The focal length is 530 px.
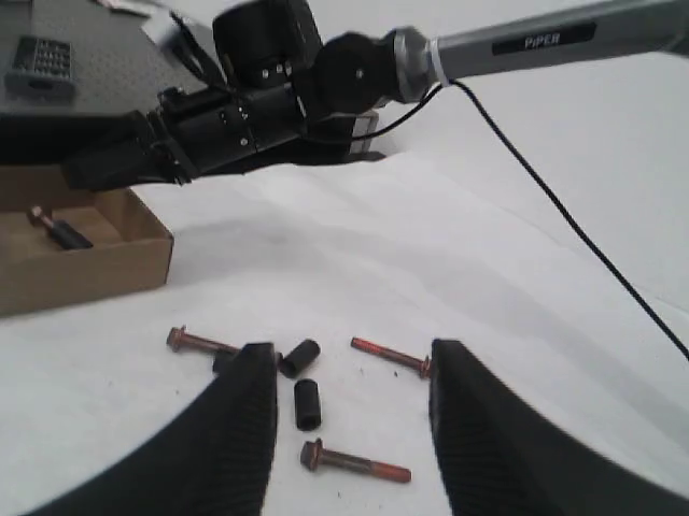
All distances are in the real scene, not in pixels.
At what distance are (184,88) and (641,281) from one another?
0.705 metres

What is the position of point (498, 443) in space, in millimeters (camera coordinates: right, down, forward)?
(22, 30, 76)

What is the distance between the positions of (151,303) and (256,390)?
1.201 ft

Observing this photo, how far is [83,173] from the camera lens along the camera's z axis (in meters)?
0.420

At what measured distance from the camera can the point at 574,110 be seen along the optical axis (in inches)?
30.53

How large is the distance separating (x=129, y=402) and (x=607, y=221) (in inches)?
26.80

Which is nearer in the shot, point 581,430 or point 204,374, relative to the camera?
point 204,374

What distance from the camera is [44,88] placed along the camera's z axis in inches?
23.64

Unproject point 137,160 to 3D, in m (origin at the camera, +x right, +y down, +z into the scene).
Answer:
(-0.162, -0.058, 0.415)

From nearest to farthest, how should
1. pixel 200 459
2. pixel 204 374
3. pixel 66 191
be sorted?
pixel 200 459
pixel 204 374
pixel 66 191

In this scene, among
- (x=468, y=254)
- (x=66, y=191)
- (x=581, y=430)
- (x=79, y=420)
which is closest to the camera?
(x=79, y=420)

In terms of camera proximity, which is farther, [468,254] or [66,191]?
[468,254]

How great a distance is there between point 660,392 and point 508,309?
161mm

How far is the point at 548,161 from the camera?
0.814 metres

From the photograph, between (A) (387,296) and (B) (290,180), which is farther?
(B) (290,180)

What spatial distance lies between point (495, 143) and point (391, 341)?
50.3 cm

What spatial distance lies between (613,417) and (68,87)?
0.658 metres

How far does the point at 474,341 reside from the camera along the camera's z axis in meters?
0.515

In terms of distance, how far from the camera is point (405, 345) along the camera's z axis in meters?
0.479

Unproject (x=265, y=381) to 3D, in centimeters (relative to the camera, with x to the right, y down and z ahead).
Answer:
(-1.5, 2.8, 10.2)

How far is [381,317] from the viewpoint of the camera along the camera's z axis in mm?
505

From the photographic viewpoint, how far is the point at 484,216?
0.829 metres

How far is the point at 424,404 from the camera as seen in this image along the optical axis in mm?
417
